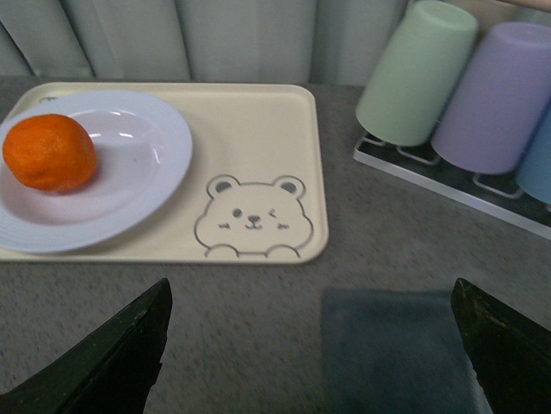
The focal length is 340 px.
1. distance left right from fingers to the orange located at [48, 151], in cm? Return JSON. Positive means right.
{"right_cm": -21.9}
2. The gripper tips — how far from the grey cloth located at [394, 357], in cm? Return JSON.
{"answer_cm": 19.5}
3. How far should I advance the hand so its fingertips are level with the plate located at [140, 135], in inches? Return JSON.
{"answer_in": 12.8}
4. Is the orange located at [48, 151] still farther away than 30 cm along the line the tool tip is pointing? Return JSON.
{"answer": false}
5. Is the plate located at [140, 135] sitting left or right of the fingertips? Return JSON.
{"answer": "left"}
